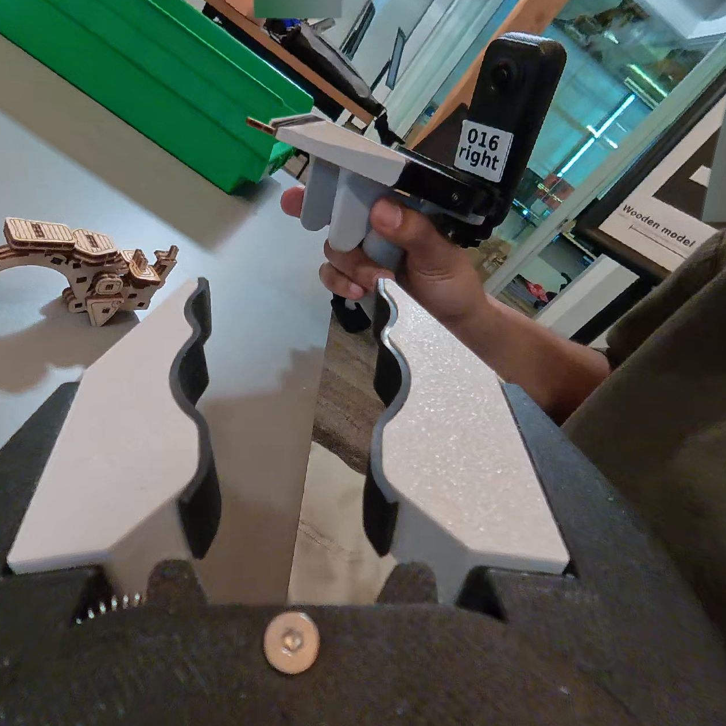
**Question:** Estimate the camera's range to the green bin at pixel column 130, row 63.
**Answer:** 0.363 meters

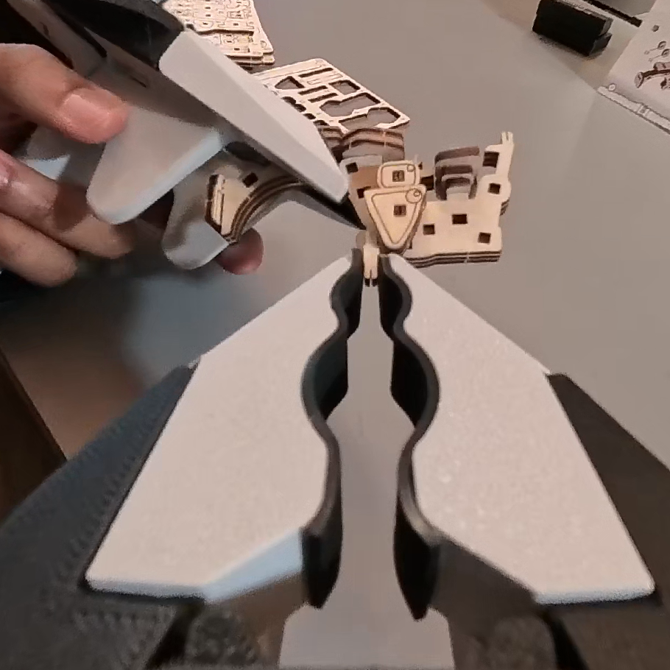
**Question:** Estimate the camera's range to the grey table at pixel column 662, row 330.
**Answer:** 0.270 meters

